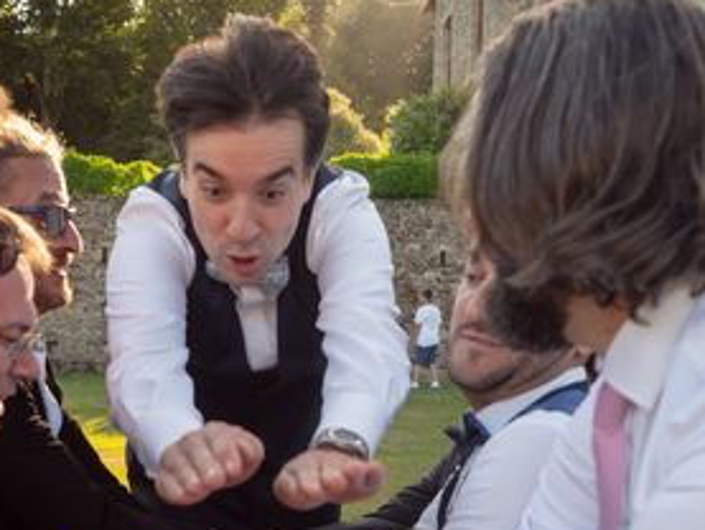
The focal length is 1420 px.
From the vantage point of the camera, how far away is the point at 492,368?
342 cm

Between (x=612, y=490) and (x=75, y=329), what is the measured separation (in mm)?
27628

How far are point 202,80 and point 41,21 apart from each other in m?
34.7

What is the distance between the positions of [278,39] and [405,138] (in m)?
26.1

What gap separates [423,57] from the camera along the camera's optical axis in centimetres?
5960

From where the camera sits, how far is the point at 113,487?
3887mm

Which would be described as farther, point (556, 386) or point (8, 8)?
point (8, 8)

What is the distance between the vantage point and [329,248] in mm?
4411

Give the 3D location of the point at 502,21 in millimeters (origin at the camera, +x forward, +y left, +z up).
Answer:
(33527, -3437, 5588)

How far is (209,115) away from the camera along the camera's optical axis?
409cm

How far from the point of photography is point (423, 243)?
2836 centimetres

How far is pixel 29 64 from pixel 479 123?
120 feet

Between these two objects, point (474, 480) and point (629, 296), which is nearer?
point (629, 296)

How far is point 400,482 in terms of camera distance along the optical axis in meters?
11.7

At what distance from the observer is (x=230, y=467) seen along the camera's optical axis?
3.31 metres

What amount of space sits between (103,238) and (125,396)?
25453mm

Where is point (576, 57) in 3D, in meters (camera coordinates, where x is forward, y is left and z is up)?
(2.07, -0.32, 0.29)

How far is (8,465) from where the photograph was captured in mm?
3612

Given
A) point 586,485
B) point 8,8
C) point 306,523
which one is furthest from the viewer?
point 8,8

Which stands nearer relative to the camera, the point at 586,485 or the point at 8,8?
the point at 586,485

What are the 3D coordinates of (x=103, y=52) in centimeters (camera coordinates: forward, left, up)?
(3827, 673, 573)

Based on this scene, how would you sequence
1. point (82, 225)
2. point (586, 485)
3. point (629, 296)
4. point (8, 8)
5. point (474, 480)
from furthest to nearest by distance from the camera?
1. point (8, 8)
2. point (82, 225)
3. point (474, 480)
4. point (586, 485)
5. point (629, 296)

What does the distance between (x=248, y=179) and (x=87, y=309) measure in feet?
84.9
